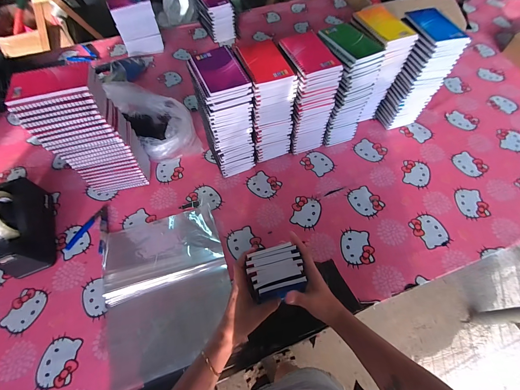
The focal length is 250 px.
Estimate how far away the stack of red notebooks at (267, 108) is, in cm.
62.1
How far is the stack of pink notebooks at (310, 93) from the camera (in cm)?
64.2
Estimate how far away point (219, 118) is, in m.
0.560
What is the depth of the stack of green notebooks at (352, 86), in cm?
66.3
